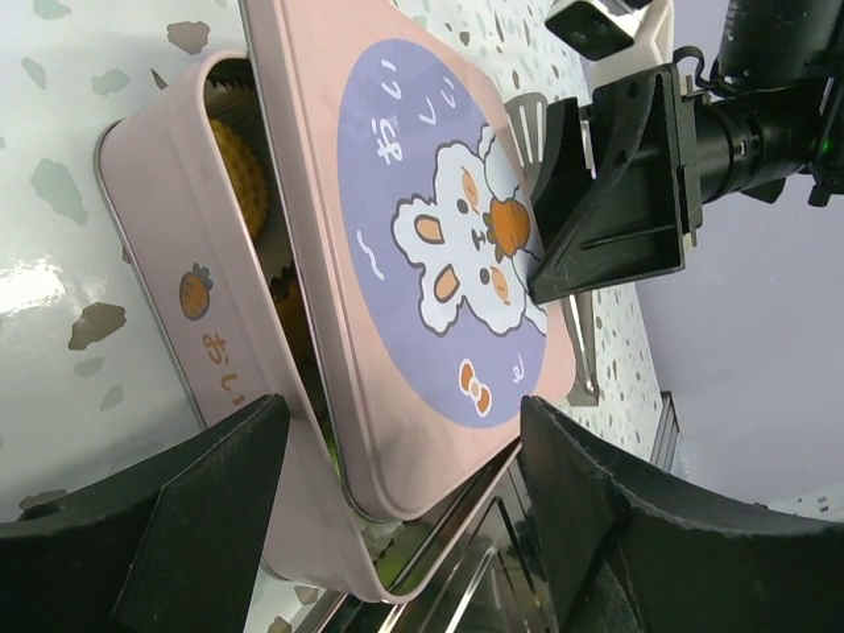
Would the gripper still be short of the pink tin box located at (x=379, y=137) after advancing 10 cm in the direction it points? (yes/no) no
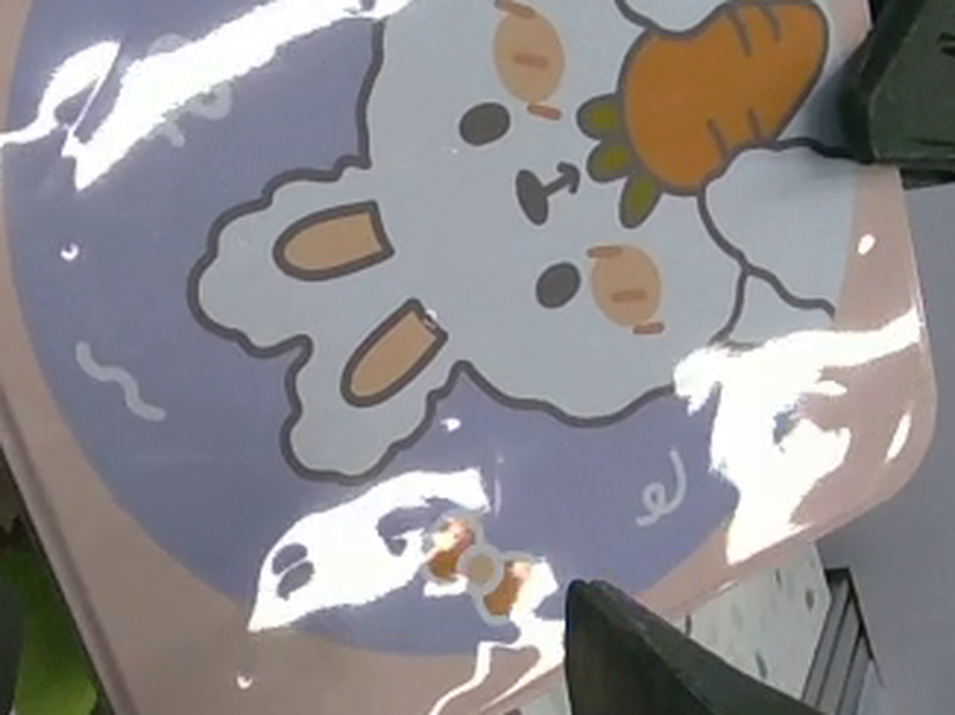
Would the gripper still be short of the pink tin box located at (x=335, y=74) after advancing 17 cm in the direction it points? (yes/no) no
